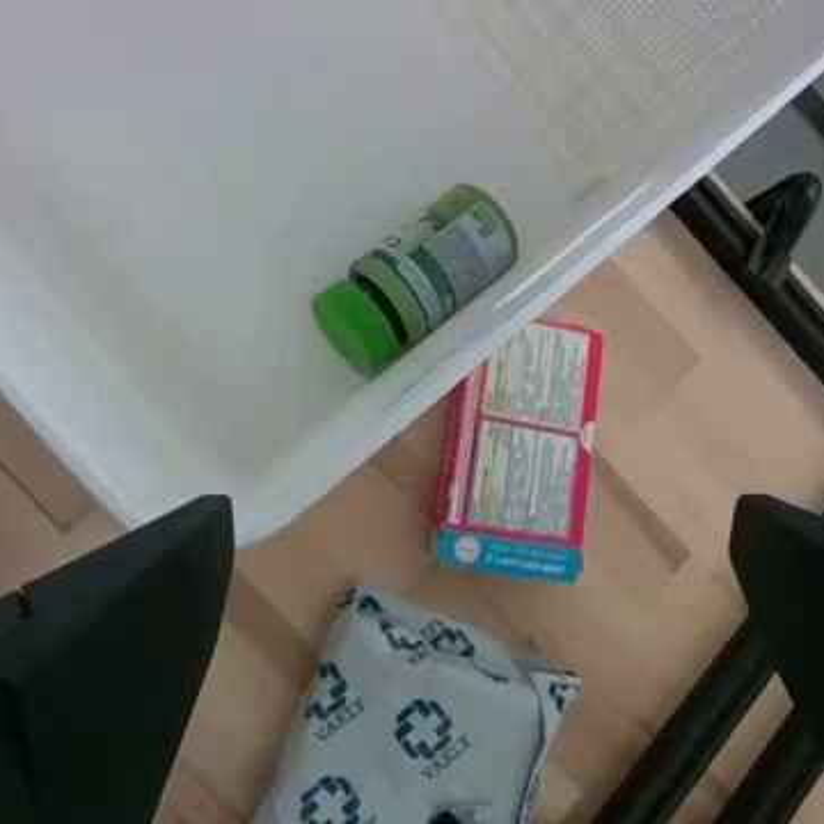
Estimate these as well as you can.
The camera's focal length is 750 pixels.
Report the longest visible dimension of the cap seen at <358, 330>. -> 45mm
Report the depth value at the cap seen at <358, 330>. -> 335mm
